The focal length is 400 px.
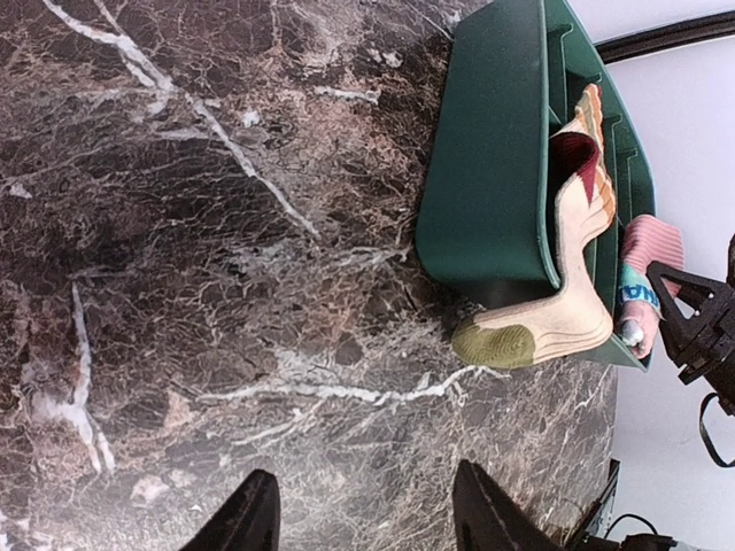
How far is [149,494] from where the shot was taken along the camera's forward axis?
0.409 feet

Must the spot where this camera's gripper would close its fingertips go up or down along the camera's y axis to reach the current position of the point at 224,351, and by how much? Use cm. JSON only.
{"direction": "up", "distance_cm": 2.2}

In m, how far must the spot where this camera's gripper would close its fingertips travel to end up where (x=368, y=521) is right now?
0.132

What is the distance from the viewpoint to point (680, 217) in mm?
467

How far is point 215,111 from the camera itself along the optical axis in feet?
0.488

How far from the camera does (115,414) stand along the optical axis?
0.120 meters

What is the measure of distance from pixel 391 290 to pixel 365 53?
5.38 inches

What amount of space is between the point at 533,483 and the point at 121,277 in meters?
0.378

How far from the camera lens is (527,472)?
310 mm

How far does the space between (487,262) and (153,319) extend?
143 mm

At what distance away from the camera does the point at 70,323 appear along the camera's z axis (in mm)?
112

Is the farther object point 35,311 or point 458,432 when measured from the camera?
point 458,432

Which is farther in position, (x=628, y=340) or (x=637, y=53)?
(x=637, y=53)

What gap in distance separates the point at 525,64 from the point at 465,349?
6.17 inches

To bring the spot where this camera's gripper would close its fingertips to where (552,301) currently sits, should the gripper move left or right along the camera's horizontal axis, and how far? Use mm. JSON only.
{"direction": "right", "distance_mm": 80}

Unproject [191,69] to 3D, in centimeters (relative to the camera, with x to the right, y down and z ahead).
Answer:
(-7.0, -8.8, 14.1)

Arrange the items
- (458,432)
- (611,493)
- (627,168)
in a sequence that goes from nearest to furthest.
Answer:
(458,432)
(627,168)
(611,493)

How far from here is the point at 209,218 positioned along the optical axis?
0.484ft

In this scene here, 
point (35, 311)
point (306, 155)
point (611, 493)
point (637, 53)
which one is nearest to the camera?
point (35, 311)

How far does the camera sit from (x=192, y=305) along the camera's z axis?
0.467 ft

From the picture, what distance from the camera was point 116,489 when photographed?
11.6 cm

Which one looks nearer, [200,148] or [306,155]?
[200,148]

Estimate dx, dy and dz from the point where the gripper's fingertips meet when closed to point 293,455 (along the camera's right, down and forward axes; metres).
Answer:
(-0.032, 0.030, 0.076)

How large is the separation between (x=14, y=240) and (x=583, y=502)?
0.645 m

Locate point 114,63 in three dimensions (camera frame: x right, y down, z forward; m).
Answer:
(-0.096, -0.084, 0.120)

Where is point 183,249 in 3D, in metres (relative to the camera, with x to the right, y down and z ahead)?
(-0.067, -0.010, 0.141)
